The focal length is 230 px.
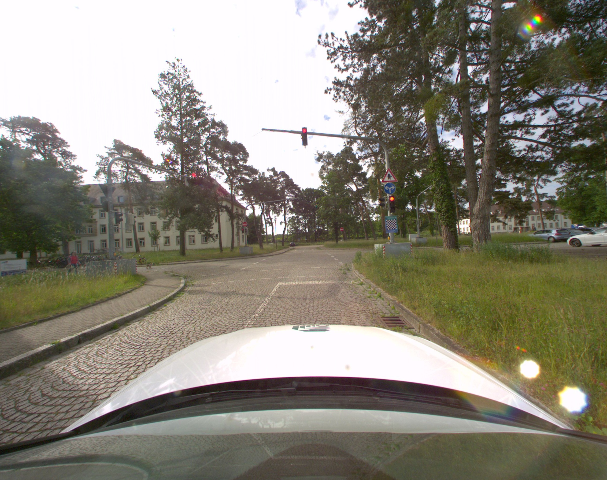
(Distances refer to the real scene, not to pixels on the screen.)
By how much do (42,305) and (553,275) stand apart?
12.0 meters

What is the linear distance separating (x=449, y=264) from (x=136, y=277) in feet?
44.8

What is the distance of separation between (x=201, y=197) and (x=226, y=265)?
1620 centimetres

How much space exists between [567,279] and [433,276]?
259 centimetres

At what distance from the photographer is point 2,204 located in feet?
68.0

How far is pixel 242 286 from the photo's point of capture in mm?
8050

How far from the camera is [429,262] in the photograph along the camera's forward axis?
903 centimetres

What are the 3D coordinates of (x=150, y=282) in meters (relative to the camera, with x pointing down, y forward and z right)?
(1.98, 10.49, -7.28)

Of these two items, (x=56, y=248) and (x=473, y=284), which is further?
(x=56, y=248)

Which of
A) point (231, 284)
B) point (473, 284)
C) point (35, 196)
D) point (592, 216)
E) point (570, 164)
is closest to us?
point (473, 284)

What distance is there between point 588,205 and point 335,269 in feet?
351

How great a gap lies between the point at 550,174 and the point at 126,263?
2221cm

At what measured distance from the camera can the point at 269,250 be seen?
1383 inches

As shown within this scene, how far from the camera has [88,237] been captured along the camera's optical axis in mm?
52589

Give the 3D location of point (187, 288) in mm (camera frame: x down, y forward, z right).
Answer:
(2009, 9293, -4936)

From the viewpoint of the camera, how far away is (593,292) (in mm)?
3985

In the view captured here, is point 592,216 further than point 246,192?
Yes

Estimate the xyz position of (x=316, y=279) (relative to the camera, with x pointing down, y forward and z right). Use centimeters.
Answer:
(154, 865, 34)

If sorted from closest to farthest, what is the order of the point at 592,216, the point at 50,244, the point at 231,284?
the point at 231,284 → the point at 50,244 → the point at 592,216

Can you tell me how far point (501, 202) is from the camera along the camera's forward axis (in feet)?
109

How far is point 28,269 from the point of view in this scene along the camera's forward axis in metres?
15.3

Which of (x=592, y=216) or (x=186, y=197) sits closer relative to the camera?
(x=186, y=197)

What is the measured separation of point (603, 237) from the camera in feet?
51.7
